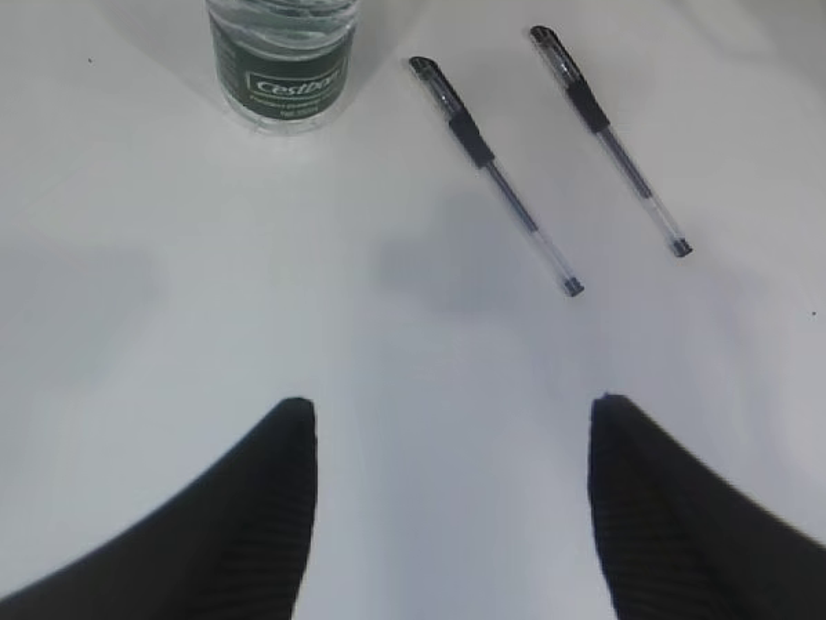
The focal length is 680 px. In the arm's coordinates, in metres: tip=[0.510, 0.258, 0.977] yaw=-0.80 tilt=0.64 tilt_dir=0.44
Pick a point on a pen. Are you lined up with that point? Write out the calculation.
Pen: pixel (462, 123)
Spot straight below the gripper: (344, 432)
Error right in the picture ~ 0.054 m
Error up in the picture ~ 0.158 m
Picture right, in the arm's axes = (cos(yaw), sin(yaw)) = (cos(-0.80), sin(-0.80)) = (0.697, -0.717)
Picture up, in the arm's axes = (-sin(yaw), cos(yaw)) = (0.717, 0.697)
Move = error right * picture right + error up * picture up = 0.054 * (0.697, -0.717) + 0.158 * (0.717, 0.697) = (0.151, 0.071) m
Goal = tip + move = (0.510, 0.258) + (0.151, 0.071) = (0.661, 0.329) m
Distance to move = sqrt(0.151**2 + 0.071**2) = 0.167 m
Lined up (within 0.02 m)? 0.167 >= 0.02, so no
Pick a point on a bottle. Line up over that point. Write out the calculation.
Bottle: pixel (283, 13)
Spot straight below the gripper: (344, 432)
Error right in the picture ~ -0.037 m
Error up in the picture ~ 0.146 m
Picture right, in the arm's axes = (cos(yaw), sin(yaw)) = (cos(-0.80), sin(-0.80)) = (0.697, -0.717)
Picture up, in the arm's axes = (-sin(yaw), cos(yaw)) = (0.717, 0.697)
Move = error right * picture right + error up * picture up = -0.037 * (0.697, -0.717) + 0.146 * (0.717, 0.697) = (0.079, 0.128) m
Goal = tip + move = (0.510, 0.258) + (0.079, 0.128) = (0.589, 0.386) m
Distance to move = sqrt(0.079**2 + 0.128**2) = 0.150 m
Already lined up (within 0.02 m)? 0.150 >= 0.02, so no
